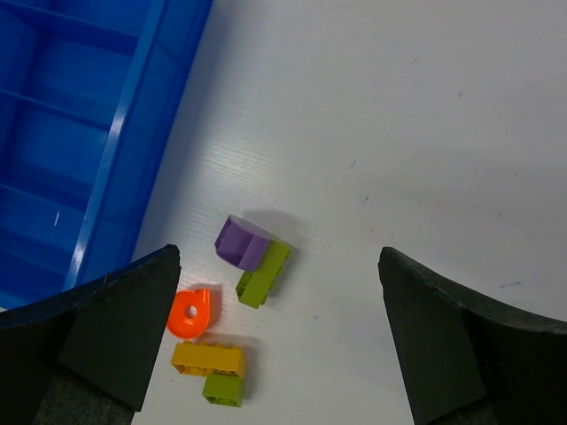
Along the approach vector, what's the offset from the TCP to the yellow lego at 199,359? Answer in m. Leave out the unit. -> 0.017
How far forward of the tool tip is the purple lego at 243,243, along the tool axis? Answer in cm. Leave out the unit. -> 8.5
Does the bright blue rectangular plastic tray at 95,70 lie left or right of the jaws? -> left
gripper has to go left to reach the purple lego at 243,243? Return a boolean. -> True
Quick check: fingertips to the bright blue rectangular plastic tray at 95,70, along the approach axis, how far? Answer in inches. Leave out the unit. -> 10.7
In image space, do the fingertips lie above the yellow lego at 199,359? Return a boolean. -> True
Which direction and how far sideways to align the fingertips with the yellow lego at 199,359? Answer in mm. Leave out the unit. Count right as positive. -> -79
